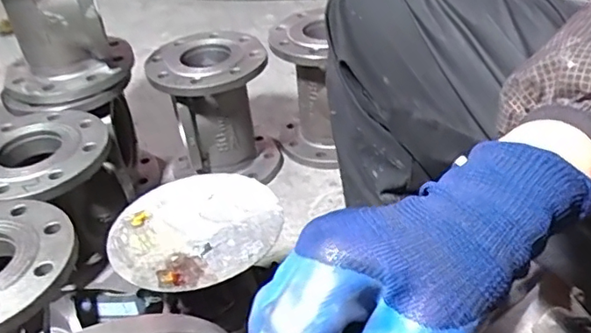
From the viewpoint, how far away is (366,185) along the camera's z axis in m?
0.53

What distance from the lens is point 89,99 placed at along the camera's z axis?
2.709 ft

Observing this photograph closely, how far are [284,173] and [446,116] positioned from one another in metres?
0.59

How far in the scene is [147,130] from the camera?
130.2 centimetres

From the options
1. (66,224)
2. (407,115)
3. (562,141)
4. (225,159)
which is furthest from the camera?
(225,159)

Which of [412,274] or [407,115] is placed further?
[407,115]

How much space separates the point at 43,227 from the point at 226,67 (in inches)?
15.57

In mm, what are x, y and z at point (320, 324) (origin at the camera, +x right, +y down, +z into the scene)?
(9, 60, 214)

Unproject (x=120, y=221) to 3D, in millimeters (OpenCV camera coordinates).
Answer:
(-178, 56, 575)

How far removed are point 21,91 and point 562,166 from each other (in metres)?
0.79

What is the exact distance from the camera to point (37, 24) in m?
0.81

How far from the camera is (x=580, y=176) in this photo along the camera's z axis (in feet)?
0.82

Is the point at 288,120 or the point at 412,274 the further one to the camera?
the point at 288,120

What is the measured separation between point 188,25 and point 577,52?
1.64m

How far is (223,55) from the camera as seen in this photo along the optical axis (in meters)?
0.94

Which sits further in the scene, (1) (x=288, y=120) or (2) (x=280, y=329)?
(1) (x=288, y=120)

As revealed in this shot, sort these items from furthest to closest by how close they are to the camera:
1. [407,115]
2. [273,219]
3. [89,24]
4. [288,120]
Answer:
[288,120]
[89,24]
[273,219]
[407,115]

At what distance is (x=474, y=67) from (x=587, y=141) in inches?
6.84

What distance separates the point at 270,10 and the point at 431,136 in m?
1.39

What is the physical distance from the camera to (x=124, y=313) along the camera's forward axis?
1.938ft

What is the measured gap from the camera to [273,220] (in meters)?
0.55

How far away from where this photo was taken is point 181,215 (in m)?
0.58

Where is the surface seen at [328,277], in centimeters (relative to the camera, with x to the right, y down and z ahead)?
(1.3, 4.3, 21.7)
